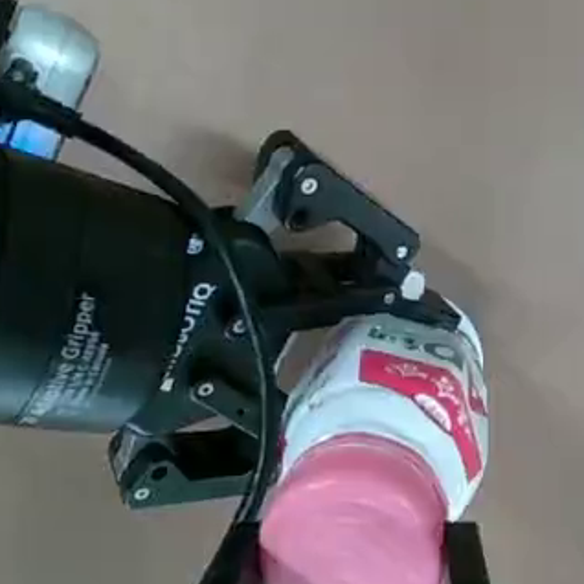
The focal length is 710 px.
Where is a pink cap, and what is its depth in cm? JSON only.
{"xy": [351, 533], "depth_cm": 14.1}
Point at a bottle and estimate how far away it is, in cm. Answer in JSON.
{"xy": [384, 445], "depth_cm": 15.6}
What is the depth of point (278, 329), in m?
0.232
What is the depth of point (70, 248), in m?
0.171
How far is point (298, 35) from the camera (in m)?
0.326
